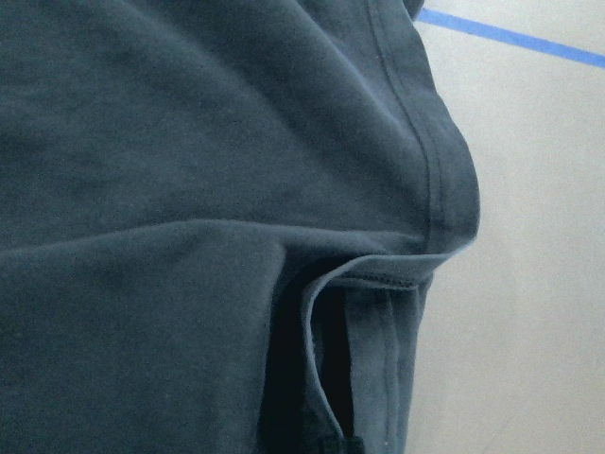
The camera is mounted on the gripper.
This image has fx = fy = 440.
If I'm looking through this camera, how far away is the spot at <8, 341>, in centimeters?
The spot at <8, 341> sits about 16.2 cm away.
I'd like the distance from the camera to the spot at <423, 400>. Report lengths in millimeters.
Close to 199 mm.
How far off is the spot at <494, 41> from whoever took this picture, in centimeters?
The spot at <494, 41> sits about 27.0 cm away.
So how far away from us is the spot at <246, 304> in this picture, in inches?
It's roughly 6.7 in from the lens.
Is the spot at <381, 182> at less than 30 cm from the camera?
yes
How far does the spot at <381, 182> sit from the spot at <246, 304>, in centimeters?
Around 8.3 cm, point to point.
